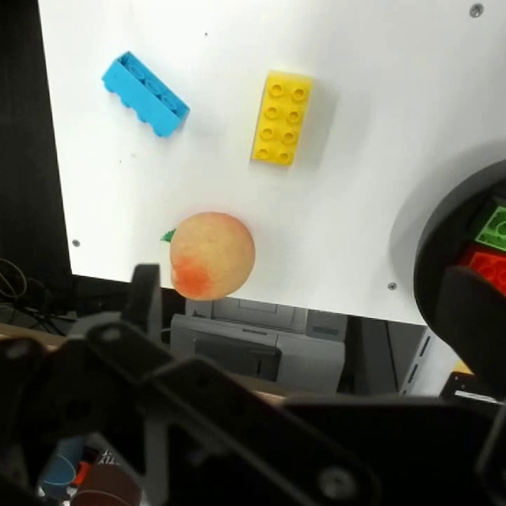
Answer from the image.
Q1. Which direction, right or left, would a robot push the blue brick located at column 147, row 95 to get it to the yellow brick located at column 282, row 119?
1. left
2. right
A1. 2

Q2. To drag the orange-red peach across to the blue brick located at column 147, row 95, does it go up or down in the image?
1. down
2. up
A2. 2

Q3. Considering only the image's vertical axis, to reach the orange-red peach, which way does the yellow brick located at column 282, row 119 need to move?
1. down
2. up
A3. 1

Q4. Does the yellow brick located at column 282, row 119 have a width above 0.079 m?
1. No
2. Yes
A4. 1

